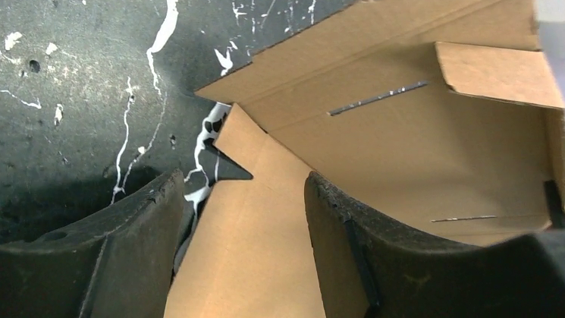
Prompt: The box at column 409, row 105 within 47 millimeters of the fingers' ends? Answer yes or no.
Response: no

